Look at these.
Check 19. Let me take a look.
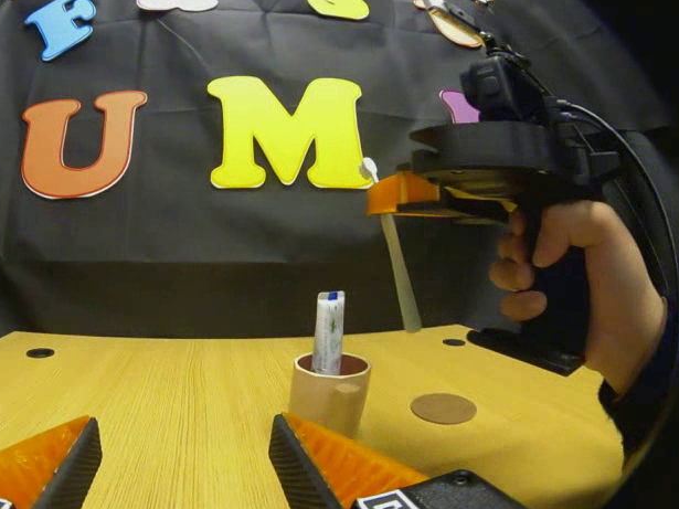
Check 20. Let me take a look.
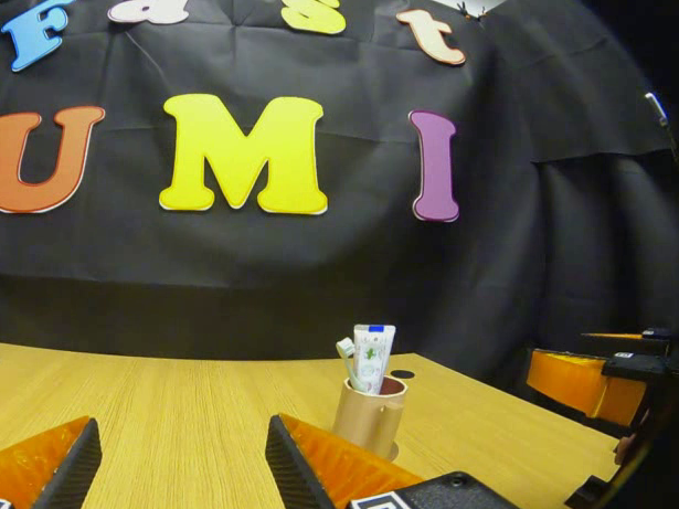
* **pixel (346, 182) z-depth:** 652 mm
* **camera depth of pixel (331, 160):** 644 mm
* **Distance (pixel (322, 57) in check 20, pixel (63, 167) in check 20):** 586 mm
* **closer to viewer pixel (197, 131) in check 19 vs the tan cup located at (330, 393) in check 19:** the tan cup located at (330, 393) in check 19
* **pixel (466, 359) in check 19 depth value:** 604 mm
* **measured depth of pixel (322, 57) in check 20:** 662 mm
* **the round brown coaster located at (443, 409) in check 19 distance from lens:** 403 mm
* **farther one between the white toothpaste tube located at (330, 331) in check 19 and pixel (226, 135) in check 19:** pixel (226, 135) in check 19
